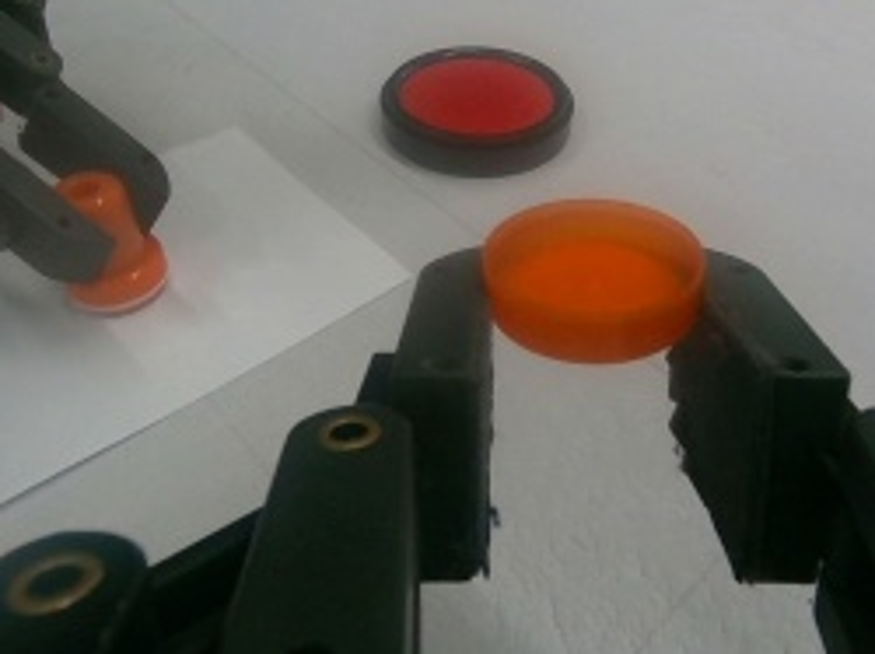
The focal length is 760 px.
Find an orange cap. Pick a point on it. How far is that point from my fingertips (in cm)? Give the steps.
Where the fingertips would meet: pixel (577, 312), depth ≈ 11.2 cm
Orange cap: pixel (127, 285), depth ≈ 19.7 cm
Forward = object depth − fingertip depth = 19.7 − 11.2 = 8.5 cm
Right of the fingertips ≈ -11.0 cm
Down from the fingertips ≈ -0.2 cm
Total distance = √(forward² + right² + down²) = √(8.5² + (-11.0)² + (-0.2)²) = 13.9 cm
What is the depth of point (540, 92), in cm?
27.5
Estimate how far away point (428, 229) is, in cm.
23.5
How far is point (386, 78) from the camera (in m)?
0.301
